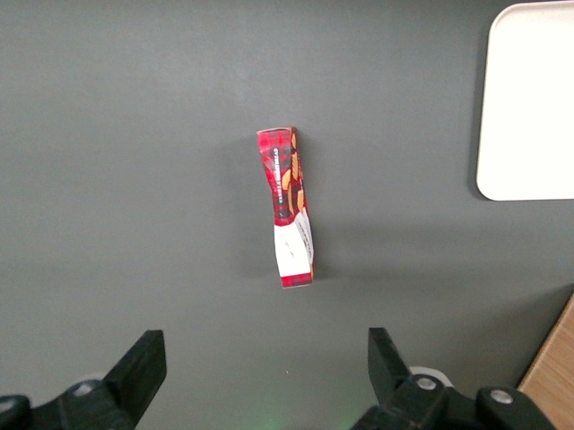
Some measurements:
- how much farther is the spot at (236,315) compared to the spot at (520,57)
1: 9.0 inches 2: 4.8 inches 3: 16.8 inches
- 2: 4.8 inches
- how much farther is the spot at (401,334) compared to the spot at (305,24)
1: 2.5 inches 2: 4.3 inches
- 2: 4.3 inches
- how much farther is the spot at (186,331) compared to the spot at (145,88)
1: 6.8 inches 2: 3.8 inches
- 2: 3.8 inches
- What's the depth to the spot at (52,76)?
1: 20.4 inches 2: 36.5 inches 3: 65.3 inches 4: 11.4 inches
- 1: 20.4 inches
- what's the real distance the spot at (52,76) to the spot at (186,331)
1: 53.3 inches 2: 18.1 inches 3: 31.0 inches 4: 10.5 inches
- 2: 18.1 inches
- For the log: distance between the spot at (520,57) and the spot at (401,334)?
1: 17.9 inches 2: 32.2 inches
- 1: 17.9 inches
